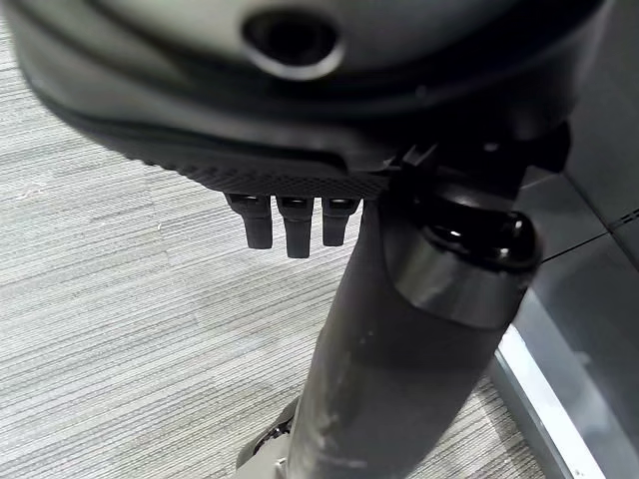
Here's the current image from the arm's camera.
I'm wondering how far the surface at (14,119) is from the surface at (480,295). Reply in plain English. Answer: About 90.6 cm, straight-line.
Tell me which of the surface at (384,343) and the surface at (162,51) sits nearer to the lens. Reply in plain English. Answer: I'd say the surface at (162,51).
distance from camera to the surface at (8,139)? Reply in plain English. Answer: Depth: 58.2 cm.
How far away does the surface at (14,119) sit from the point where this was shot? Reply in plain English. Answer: Somewhere near 59.9 cm.
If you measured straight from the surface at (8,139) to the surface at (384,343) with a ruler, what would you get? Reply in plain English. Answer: It comes to 86.1 cm.
